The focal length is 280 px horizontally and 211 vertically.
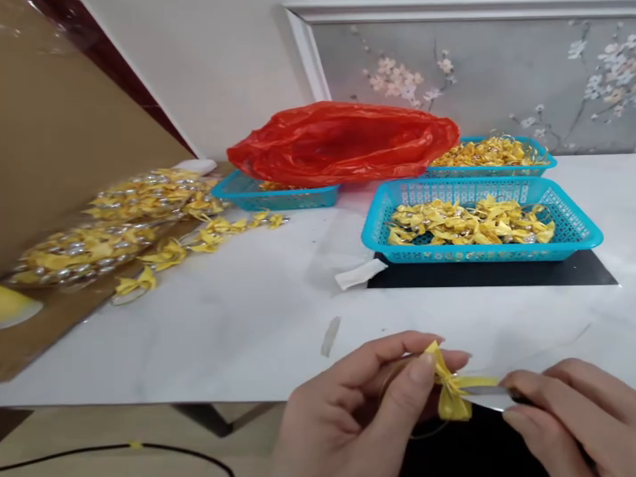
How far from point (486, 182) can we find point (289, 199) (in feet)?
1.10

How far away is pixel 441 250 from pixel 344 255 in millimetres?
142

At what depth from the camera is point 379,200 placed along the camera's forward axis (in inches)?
15.83

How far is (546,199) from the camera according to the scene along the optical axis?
0.34 meters

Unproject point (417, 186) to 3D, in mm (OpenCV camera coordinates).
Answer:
(155, -112, 436)

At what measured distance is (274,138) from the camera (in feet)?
1.71

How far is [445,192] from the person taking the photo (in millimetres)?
420

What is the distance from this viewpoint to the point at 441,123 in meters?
0.42

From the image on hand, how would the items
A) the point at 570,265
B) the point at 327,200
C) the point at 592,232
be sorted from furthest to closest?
the point at 327,200, the point at 570,265, the point at 592,232

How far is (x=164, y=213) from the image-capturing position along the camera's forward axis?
1.875 ft

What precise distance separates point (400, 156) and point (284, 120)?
0.20 metres

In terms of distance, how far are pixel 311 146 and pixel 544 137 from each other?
0.53 meters

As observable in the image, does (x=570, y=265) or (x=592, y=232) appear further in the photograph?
(x=570, y=265)

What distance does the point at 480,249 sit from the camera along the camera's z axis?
11.91 inches

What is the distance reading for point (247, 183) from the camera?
60.4cm

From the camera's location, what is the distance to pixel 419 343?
17.1 centimetres

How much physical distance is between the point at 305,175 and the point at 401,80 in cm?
32.8

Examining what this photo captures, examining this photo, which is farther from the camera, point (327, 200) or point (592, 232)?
point (327, 200)

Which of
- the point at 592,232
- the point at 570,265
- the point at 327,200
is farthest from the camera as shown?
the point at 327,200

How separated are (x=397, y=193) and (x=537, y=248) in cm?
24.4

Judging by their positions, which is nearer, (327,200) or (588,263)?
(588,263)

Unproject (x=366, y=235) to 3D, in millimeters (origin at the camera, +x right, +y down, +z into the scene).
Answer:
(55, -3, 342)

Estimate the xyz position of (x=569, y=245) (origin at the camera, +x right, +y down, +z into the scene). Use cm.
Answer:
(28.7, 1.8, 26.3)
